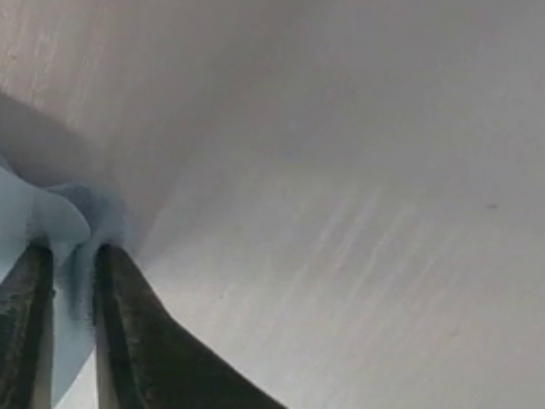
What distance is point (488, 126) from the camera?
14.2 cm

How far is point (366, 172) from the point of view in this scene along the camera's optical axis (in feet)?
0.471

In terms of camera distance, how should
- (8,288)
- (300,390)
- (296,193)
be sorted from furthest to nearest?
(300,390) → (296,193) → (8,288)

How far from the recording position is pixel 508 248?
6.13 inches

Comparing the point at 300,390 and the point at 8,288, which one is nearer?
the point at 8,288

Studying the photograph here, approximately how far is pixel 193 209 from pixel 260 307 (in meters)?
0.025

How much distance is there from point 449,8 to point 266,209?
42 mm

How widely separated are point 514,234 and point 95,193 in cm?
7.1

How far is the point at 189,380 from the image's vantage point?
88 millimetres

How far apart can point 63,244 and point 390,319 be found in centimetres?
6.1

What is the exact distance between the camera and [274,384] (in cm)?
16.8

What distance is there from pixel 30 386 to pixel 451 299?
95mm

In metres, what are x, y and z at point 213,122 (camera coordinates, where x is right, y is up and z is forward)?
(-0.010, 0.013, 0.135)

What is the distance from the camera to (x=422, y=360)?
0.168 metres

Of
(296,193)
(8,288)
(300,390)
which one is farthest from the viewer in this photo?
(300,390)

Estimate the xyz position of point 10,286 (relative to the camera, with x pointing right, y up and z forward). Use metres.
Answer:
(-0.037, -0.012, 0.116)

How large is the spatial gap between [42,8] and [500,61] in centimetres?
6.9

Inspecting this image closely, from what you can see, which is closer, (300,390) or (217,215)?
(217,215)

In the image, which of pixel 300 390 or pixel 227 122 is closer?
pixel 227 122

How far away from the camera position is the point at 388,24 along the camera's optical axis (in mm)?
130

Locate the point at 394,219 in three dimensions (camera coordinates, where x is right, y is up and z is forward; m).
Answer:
(0.019, -0.002, 0.150)

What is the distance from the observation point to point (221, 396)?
8.5 cm

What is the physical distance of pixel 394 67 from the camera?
13.4cm
